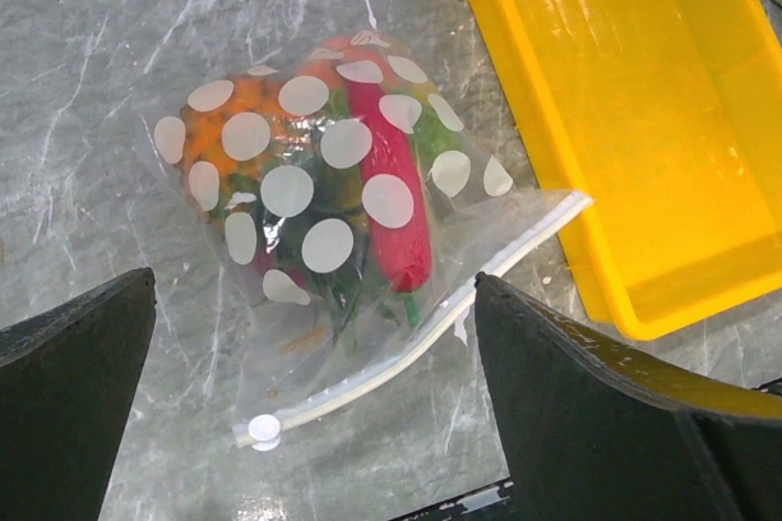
[request] Project the fingertip-to-zip-top bag @ <319, 202> vector onto the approach axis: how long is it?
[reply] 0.111 m
